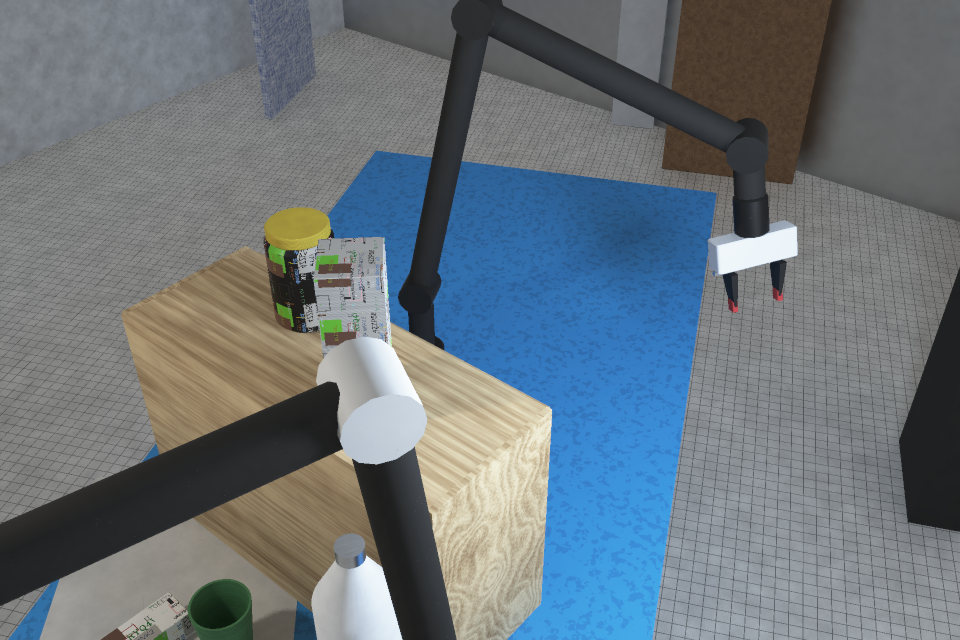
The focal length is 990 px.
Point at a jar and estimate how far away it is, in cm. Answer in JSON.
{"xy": [294, 265], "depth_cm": 110.4}
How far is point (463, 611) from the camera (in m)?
1.085
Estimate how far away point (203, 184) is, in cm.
366.6
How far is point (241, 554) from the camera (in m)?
1.317
